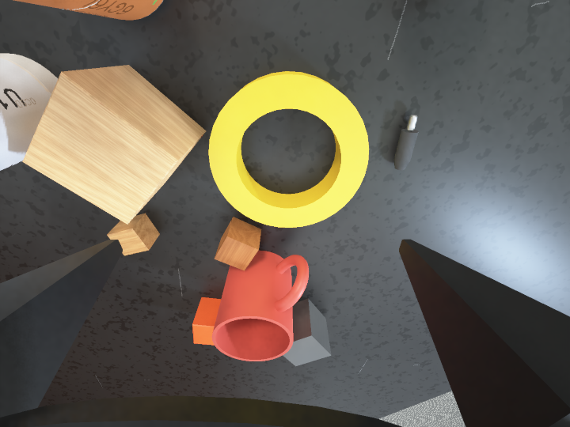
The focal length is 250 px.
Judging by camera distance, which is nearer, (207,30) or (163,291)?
(207,30)

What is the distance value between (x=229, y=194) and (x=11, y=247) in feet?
0.820

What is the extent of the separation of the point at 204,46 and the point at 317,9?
0.074 metres

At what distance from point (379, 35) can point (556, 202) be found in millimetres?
223

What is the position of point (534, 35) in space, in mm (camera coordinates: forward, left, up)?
(160, -159, 114)

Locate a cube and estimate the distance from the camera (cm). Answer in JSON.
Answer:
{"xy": [238, 243], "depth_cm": 21.6}

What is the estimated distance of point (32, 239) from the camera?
0.828 feet

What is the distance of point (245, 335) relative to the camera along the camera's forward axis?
9.82 inches

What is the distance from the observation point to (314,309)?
30.3 cm

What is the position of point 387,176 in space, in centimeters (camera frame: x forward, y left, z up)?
(21.4, -8.7, 3.1)

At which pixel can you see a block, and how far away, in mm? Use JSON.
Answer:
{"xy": [111, 138], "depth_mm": 134}

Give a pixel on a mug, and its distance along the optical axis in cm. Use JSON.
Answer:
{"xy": [260, 302], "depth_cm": 20.7}

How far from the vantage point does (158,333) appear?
0.342 m

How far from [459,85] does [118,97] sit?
218 mm

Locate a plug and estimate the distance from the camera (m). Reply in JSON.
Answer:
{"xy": [406, 144], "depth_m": 0.187}

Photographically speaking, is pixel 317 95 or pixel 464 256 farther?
pixel 464 256

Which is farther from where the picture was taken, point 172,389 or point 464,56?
point 172,389

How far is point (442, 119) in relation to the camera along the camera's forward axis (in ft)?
0.617

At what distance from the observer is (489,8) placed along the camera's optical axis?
0.152 meters

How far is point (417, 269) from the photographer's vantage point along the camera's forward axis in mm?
85

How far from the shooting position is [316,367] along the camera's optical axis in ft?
1.289
